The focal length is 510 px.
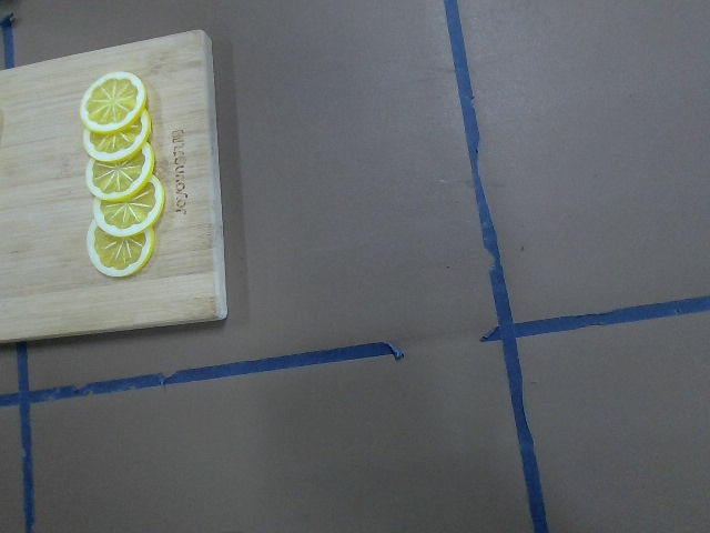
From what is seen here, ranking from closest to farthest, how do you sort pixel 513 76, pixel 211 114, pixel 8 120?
pixel 513 76 < pixel 211 114 < pixel 8 120

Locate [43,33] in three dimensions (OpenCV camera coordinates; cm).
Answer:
(-28.8, -21.3, 47.1)

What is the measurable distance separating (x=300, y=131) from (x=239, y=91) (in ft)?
0.215

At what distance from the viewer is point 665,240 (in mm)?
359

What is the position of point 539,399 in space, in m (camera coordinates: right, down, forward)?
(0.129, 0.094, 0.360)

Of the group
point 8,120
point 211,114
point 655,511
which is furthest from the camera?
point 8,120

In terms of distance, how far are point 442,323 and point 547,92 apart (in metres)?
0.191

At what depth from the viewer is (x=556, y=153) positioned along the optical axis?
1.245 ft

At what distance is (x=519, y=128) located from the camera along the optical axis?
0.386 meters

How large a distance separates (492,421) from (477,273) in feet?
0.347

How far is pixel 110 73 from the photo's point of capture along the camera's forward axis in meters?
0.431

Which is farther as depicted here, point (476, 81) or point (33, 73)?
point (33, 73)

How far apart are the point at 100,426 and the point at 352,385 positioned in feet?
0.688

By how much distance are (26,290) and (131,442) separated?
153mm

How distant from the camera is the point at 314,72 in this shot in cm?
42.1

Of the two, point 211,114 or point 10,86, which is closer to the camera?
point 211,114

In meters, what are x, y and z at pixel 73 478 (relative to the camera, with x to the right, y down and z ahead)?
(-0.228, 0.172, 0.413)

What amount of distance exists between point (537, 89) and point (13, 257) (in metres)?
0.445

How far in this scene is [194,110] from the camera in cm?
41.8

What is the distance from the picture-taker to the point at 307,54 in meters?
0.424

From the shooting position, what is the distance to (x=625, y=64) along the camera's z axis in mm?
379

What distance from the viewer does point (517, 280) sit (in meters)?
0.373

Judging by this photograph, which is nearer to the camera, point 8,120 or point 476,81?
point 476,81
